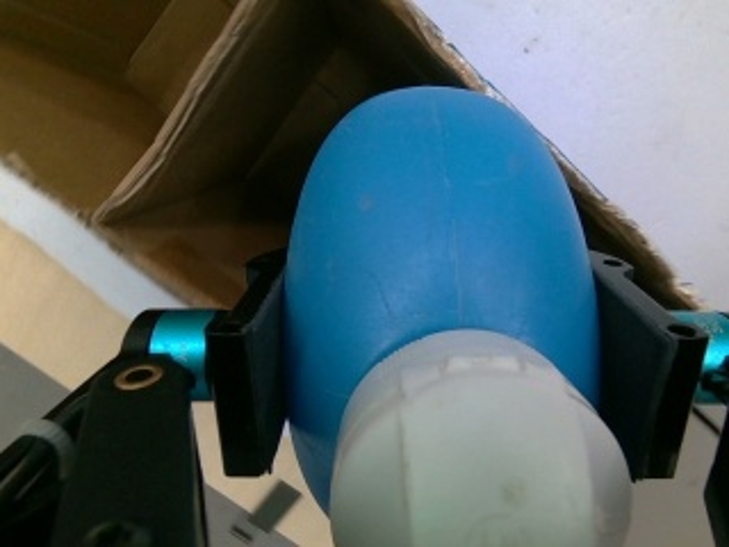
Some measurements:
Input: From where the camera stands, is the white cap at pixel (484, 450) or the spot at pixel (178, 249) closer?
Output: The white cap at pixel (484, 450).
